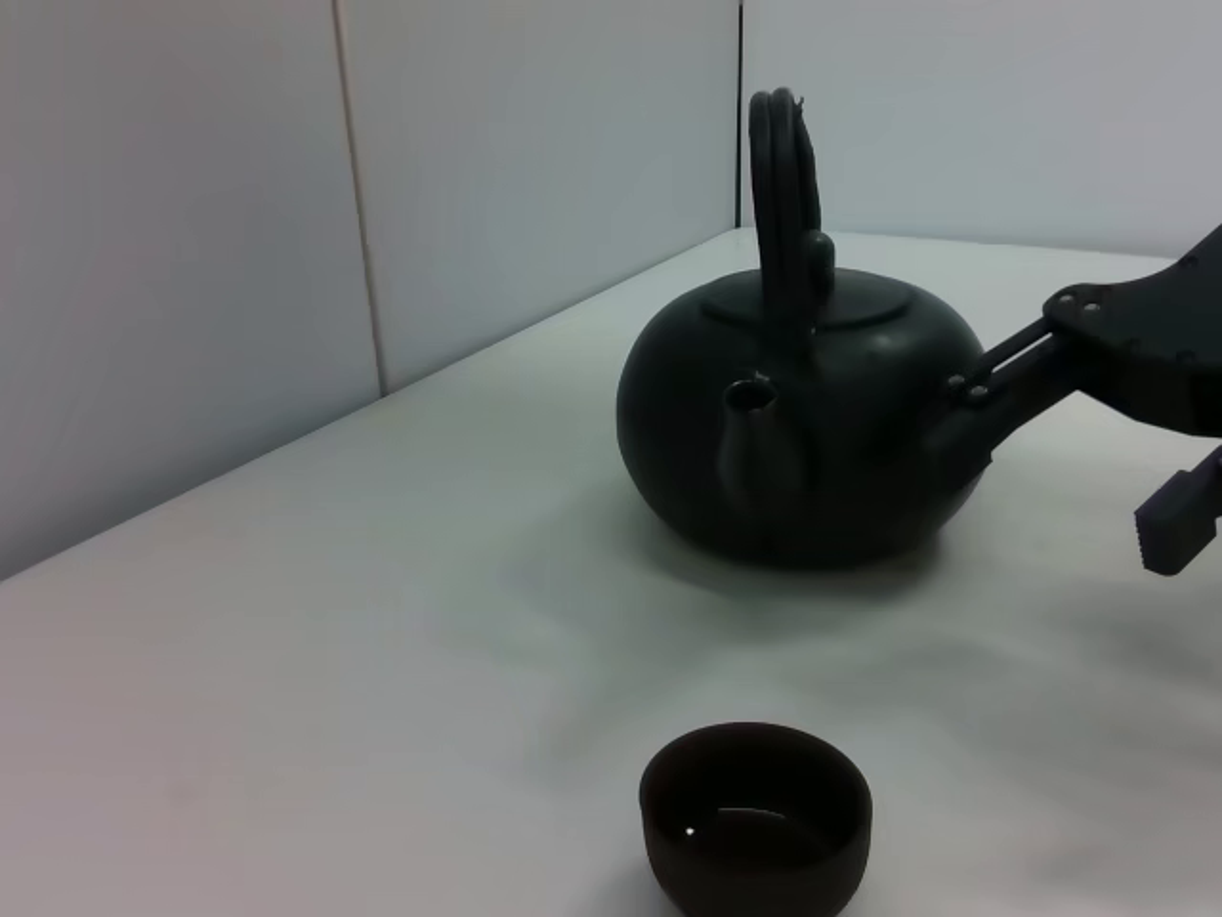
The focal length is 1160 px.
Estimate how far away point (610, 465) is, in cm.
49.4
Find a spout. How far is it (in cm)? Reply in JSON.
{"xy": [760, 463], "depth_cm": 35.2}
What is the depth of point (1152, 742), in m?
0.311
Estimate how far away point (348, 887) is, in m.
0.278
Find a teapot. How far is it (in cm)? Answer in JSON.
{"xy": [812, 411], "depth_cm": 34.9}
